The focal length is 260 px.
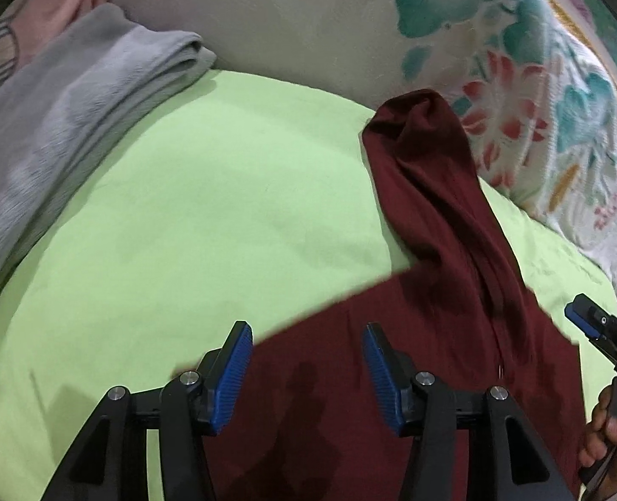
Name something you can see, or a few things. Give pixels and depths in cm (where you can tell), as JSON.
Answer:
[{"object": "folded grey towel", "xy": [71, 114]}, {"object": "maroon garment", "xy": [440, 297], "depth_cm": 18.5}, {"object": "floral pillow", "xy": [546, 114]}]

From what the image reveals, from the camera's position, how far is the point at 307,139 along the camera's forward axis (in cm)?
24.7

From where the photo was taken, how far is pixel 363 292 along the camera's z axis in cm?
18.5

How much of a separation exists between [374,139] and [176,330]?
26.2cm

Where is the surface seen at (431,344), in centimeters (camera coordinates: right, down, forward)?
(9.4, 7.0, 17.5)

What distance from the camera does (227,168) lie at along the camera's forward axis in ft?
0.677

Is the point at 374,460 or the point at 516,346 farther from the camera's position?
the point at 516,346

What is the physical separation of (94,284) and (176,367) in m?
0.083

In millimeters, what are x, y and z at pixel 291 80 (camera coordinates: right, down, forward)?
(-22, -222, 291)

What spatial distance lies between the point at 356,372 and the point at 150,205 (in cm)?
18.9

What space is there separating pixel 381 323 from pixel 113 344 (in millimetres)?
179

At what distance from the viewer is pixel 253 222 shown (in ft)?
0.630

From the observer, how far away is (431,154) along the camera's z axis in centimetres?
26.5

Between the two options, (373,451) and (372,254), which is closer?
(373,451)

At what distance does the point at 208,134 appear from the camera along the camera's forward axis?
8.56 inches

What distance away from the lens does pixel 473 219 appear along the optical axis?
0.237 meters

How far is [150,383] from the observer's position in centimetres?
11.9

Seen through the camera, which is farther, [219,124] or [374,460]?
[219,124]
